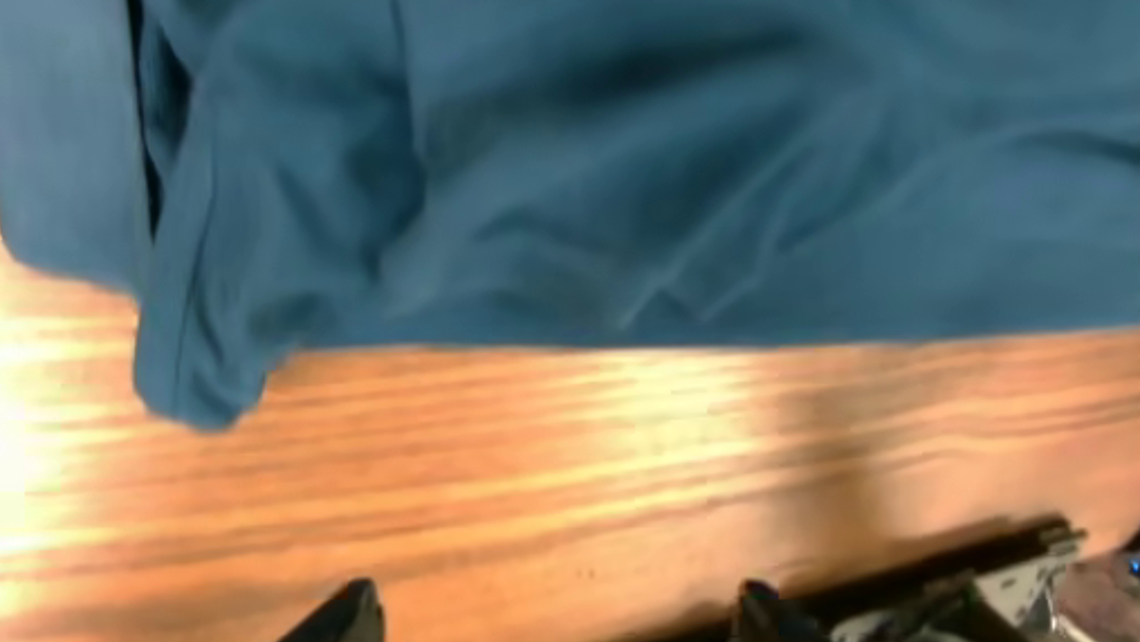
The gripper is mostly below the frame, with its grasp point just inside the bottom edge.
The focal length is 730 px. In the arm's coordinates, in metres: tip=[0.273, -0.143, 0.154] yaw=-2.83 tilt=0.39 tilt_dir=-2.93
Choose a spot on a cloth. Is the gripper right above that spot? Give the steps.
Cloth: pixel (355, 147)
Where the gripper would land: (372, 246)
Gap right in the image ≈ -0.001 m
Gap up in the image ≈ 0.029 m
Image right, in the arm's axes = (cos(yaw), sin(yaw)) = (cos(-2.83), sin(-2.83)) = (-0.952, -0.307)
Image up, in the arm's axes = (-sin(yaw), cos(yaw)) = (0.307, -0.952)
Move = gap right × image right + gap up × image up = -0.001 × (-0.952, -0.307) + 0.029 × (0.307, -0.952) = (0.010, -0.027) m
Target = tip + move = (0.273, -0.143) + (0.010, -0.027) = (0.283, -0.170) m
Length of the move = √(0.010² + (-0.027)²) = 0.029 m
Lined up (within 0.02 m)? 0.029 ≥ 0.02, so no
